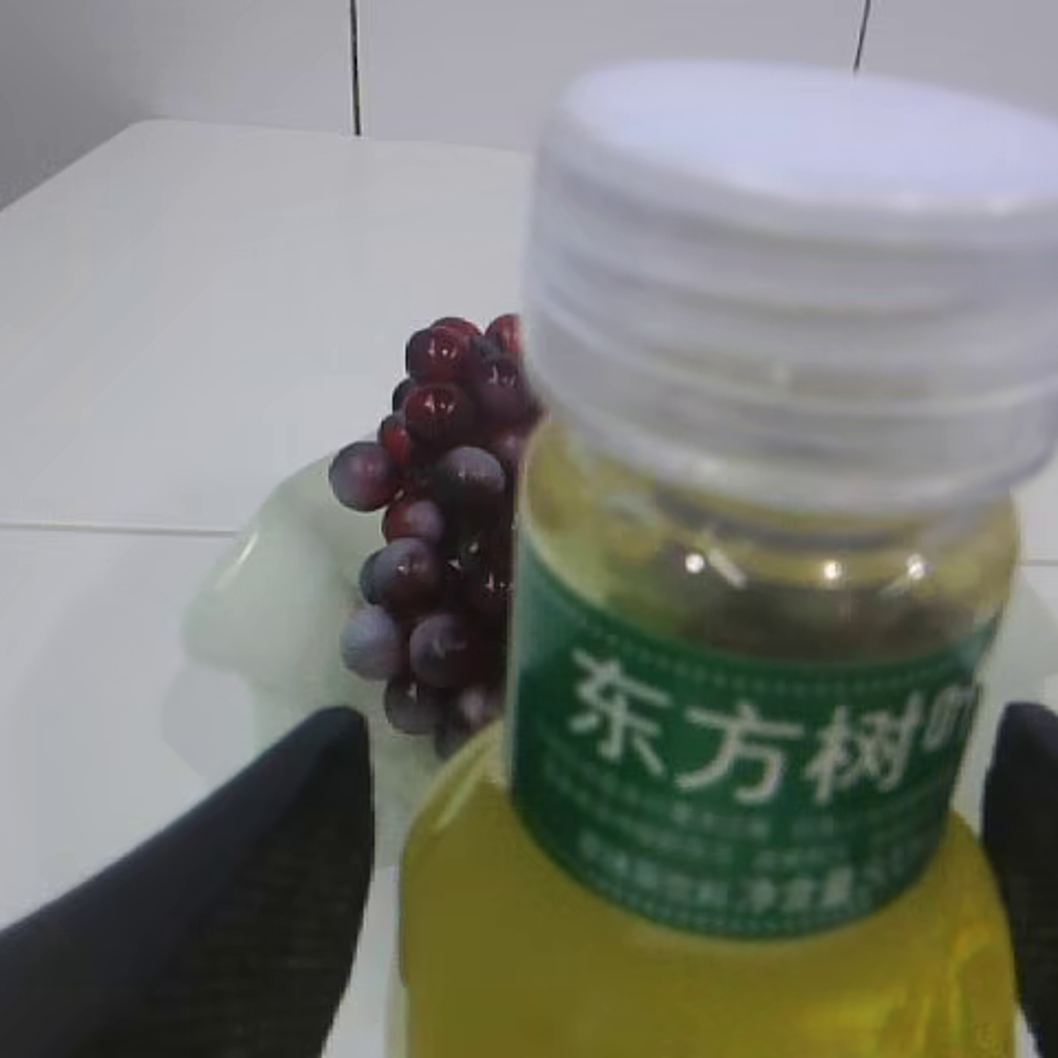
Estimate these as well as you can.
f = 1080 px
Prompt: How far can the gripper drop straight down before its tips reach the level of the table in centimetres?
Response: I'd estimate 13.2 cm.

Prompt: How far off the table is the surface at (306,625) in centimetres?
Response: It's 4.2 cm up.

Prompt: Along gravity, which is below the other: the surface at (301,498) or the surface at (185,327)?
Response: It's the surface at (185,327).

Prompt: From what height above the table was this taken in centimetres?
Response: The camera is at 22.0 cm.

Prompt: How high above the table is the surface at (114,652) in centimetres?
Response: Its height is 0.0 cm.

